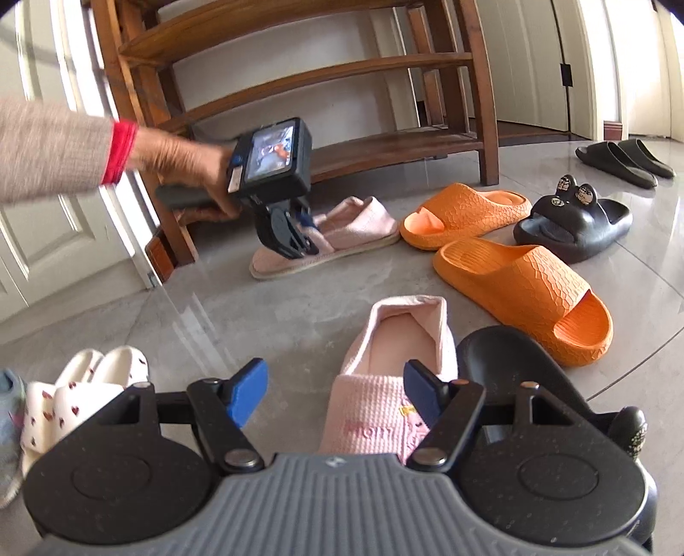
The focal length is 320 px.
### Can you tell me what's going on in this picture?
A gripper faces several slippers scattered on a shiny tiled floor near a rack, while someone's hand holds another black device with a small screen.

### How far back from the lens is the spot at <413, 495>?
4.6 cm

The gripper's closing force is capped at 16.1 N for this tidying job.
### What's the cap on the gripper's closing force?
16.1 N

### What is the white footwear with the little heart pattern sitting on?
It is sitting on the grey tiled floor.

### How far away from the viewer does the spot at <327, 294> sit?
42.1 cm

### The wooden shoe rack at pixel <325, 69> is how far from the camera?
45.1 cm

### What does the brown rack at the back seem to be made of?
Wood

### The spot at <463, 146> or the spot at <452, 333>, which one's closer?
The spot at <452, 333>

